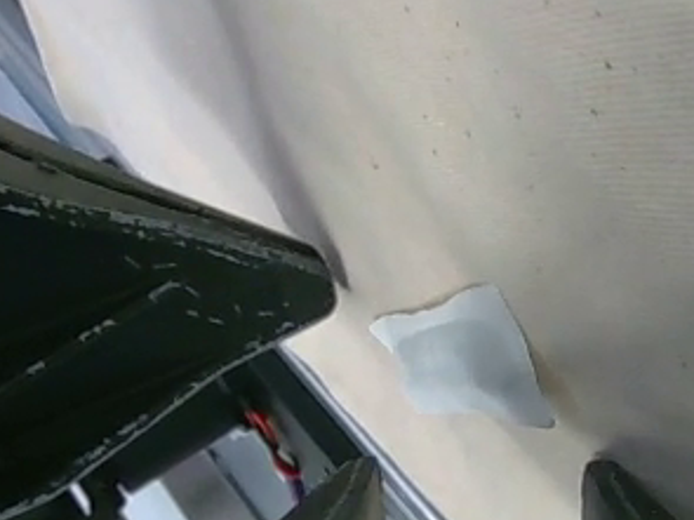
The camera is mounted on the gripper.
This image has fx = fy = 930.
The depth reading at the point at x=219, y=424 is 366mm.
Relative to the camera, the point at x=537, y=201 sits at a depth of 114mm.
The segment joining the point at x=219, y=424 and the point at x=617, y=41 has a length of 302mm.
